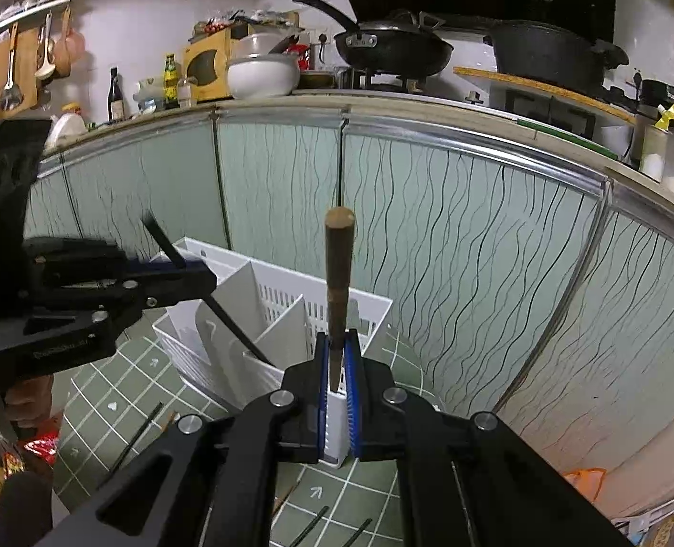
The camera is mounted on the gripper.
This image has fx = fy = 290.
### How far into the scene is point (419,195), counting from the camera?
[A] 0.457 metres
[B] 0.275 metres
A

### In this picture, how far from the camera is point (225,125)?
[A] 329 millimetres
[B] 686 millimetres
B

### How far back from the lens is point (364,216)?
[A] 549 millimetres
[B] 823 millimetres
A

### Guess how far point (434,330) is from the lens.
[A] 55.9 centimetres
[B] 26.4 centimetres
A

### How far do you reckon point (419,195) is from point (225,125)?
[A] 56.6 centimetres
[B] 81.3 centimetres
A

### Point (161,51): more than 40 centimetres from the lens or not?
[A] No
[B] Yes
B

